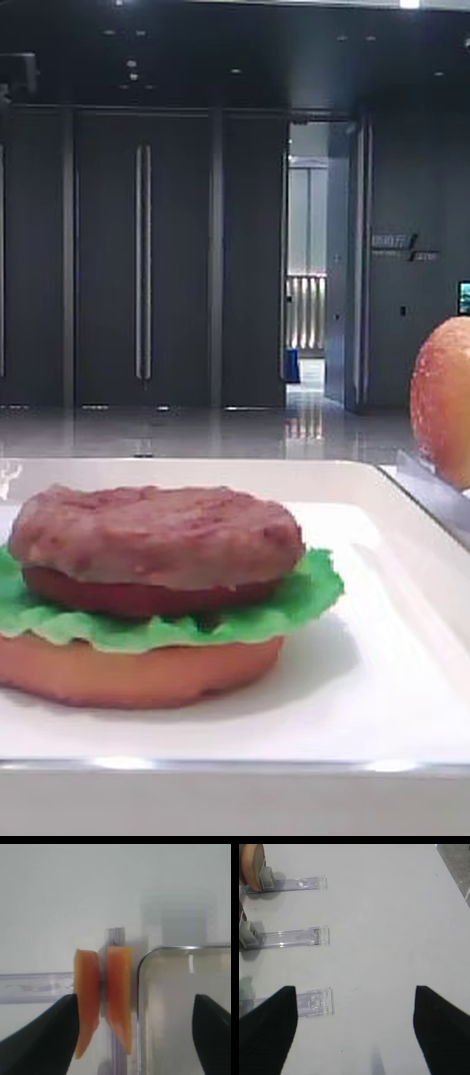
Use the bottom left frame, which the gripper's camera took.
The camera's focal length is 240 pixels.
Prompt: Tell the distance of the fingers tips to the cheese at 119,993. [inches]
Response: Looks like 3.1 inches.

